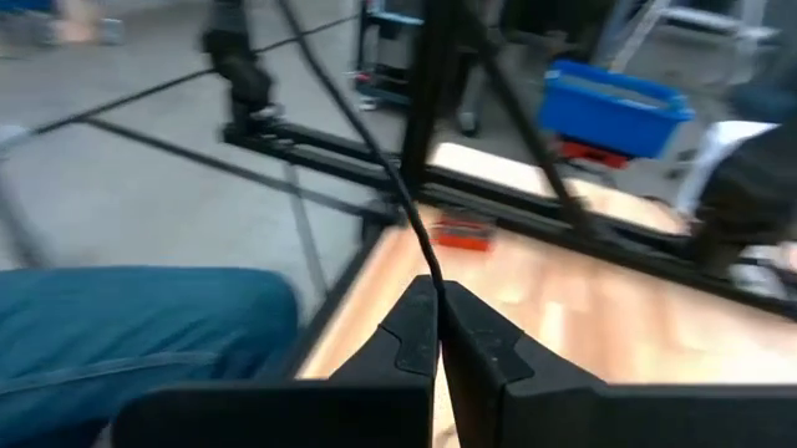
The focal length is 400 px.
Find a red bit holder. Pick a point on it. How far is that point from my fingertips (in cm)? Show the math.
Where the fingertips would meet: at (439, 294), depth ≈ 10.9 cm
Red bit holder: at (463, 230), depth ≈ 45.7 cm
Forward = object depth - fingertip depth = 45.7 - 10.9 = 34.8 cm
Right of the fingertips ≈ 6.1 cm
Down from the fingertips ≈ -1.3 cm
Straight-line distance = √(forward² + right² + down²) = √(34.8² + 6.1² + (-1.3)²) = 35.4 cm
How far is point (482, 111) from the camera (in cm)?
267.9
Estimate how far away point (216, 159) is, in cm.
181.2
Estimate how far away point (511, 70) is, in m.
0.40
